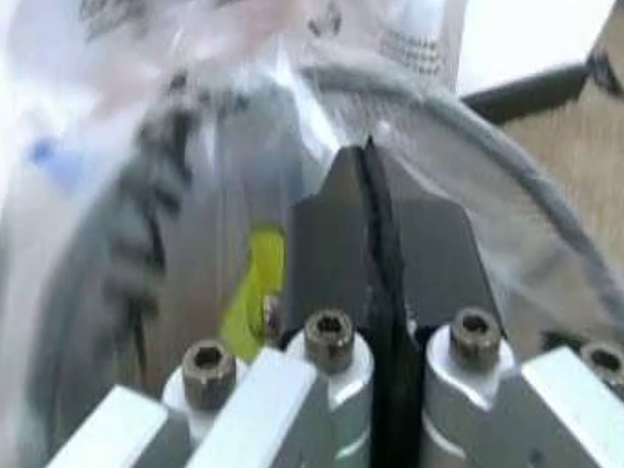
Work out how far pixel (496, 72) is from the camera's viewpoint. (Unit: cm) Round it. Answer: 69cm
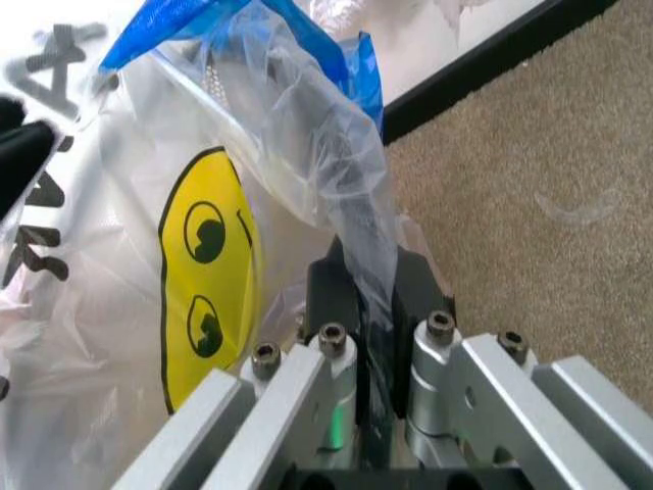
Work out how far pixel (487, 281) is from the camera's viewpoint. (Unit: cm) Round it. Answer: 37cm
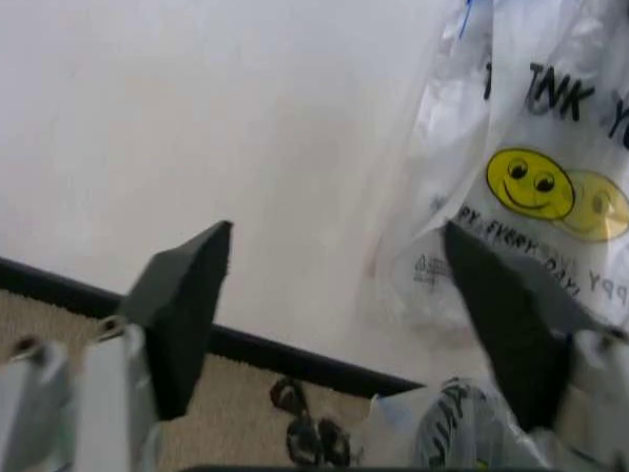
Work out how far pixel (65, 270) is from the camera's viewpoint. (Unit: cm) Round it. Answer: 54cm
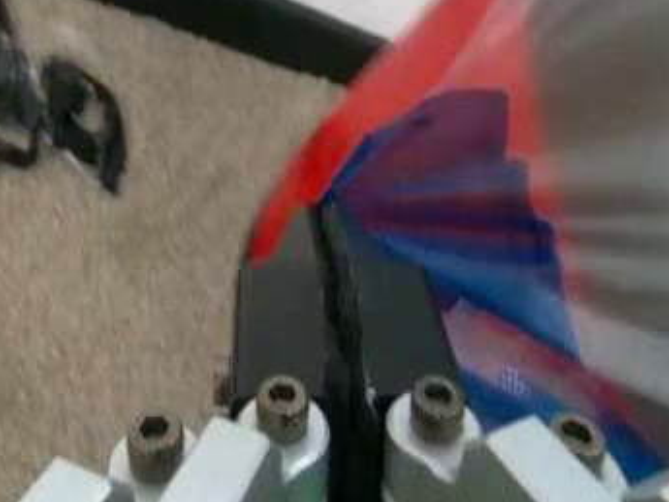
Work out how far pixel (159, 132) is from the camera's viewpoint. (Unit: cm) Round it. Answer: 44cm
